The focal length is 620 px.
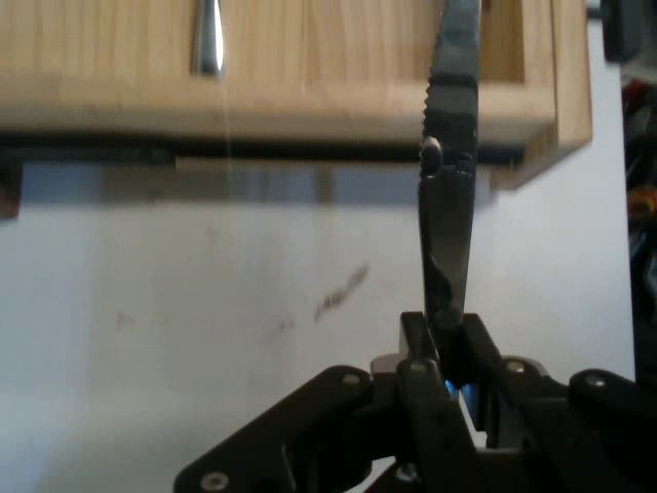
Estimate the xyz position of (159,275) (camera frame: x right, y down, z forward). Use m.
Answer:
(-0.105, 0.019, 0.384)

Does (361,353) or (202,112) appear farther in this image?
(361,353)

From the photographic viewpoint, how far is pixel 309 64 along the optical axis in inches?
15.21

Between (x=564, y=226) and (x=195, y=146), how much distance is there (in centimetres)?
24.1

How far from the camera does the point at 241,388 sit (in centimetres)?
37.6

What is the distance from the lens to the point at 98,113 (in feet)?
0.928

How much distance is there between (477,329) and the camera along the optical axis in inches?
6.57

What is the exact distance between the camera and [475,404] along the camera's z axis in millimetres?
150

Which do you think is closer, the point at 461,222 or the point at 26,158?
the point at 461,222

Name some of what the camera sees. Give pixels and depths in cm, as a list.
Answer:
- knife (452, 154): 16.9 cm

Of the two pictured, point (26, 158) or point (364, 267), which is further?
point (364, 267)

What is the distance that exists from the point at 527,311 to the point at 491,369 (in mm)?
269

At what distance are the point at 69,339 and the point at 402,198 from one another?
0.222 meters

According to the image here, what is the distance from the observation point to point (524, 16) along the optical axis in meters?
0.308

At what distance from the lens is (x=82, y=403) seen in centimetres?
36.9

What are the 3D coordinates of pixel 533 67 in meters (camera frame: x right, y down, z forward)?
(0.099, -0.087, 0.304)

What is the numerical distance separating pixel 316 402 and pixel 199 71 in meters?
0.294

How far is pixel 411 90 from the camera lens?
0.937ft
